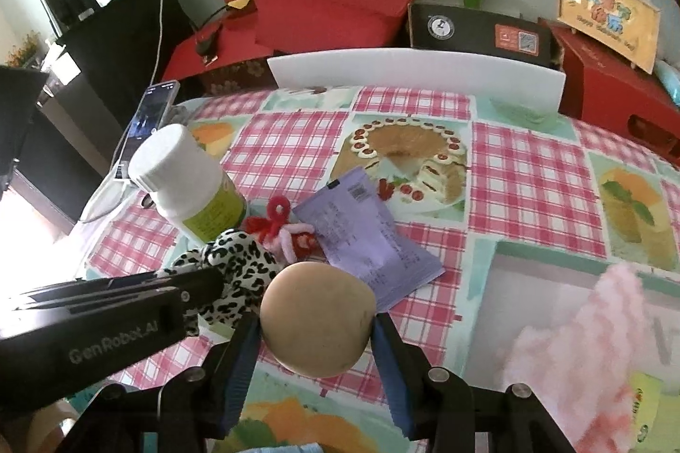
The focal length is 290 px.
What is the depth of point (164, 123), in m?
0.347
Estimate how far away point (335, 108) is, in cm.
28.8
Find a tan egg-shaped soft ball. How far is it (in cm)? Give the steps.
Pixel: (316, 311)
Opposite edges: (295, 372), (335, 267)
Apparent size = √((335 − 295)² + (372 − 267)²) = 112 px
Real size ≈ 4.6 cm
Distance = focal length × real size / apparent size = 290 × 4.6 / 112 = 11.9 cm
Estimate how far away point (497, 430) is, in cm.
5.5
